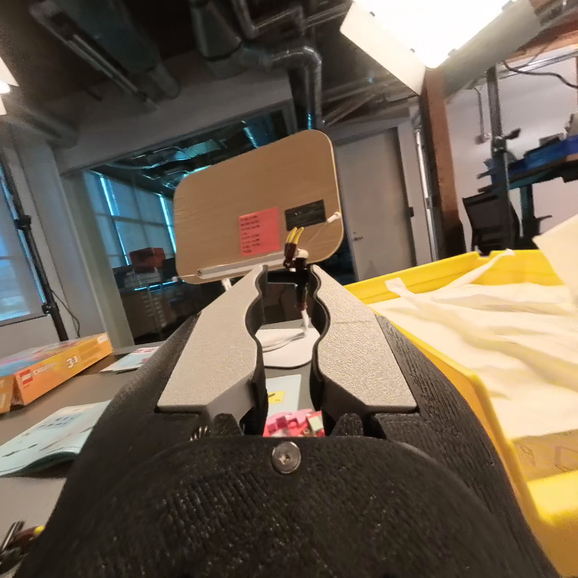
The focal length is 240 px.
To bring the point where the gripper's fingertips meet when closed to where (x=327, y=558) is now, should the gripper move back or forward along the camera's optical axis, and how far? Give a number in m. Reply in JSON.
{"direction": "back", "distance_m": 0.115}

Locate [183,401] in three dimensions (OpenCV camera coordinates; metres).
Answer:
(-0.028, 0.030, 0.065)

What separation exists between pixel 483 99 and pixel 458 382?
5.759m

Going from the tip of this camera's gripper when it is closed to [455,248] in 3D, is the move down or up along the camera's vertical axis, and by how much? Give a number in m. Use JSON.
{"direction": "up", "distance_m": 0.404}

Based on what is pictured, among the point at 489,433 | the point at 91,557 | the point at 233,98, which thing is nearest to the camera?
the point at 91,557

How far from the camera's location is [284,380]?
327 millimetres

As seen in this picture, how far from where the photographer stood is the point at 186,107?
266.8 centimetres

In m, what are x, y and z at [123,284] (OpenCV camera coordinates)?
(-2.448, -0.065, 3.595)

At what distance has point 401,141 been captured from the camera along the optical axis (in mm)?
3585

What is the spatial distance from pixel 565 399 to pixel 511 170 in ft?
7.898

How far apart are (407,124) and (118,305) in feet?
15.982

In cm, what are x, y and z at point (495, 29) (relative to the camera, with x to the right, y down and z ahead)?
(39.9, -50.2, 46.8)

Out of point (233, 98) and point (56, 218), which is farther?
point (56, 218)

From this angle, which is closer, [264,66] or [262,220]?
[262,220]

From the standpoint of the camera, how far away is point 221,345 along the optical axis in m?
0.082

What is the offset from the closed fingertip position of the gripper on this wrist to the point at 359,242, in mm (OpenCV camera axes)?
(1161, -743, 3818)

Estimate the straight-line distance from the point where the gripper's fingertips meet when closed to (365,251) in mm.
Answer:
4068

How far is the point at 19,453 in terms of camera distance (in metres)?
0.284

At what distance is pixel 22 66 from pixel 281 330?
370.5 cm

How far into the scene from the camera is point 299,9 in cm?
204.7

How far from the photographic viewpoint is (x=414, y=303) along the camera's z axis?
250mm

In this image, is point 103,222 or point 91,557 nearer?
point 91,557

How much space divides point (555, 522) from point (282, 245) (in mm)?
382

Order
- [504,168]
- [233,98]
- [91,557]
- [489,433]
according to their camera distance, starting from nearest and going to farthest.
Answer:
[91,557]
[489,433]
[504,168]
[233,98]

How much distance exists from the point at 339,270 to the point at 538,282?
411.6 cm

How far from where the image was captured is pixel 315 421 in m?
0.191

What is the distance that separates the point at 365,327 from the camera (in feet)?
0.291
